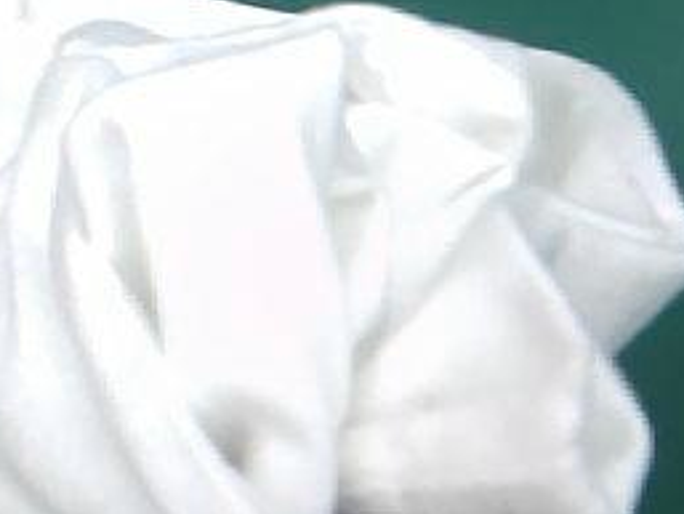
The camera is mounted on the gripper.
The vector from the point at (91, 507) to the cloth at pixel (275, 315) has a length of 22 millimetres.
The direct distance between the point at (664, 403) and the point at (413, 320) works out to 172 millimetres.
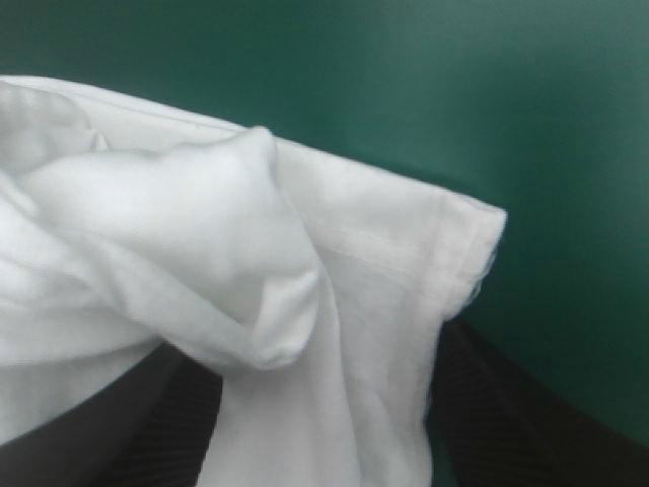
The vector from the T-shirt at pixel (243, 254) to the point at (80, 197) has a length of 39 millimetres.
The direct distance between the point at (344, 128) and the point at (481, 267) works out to 45 millimetres.
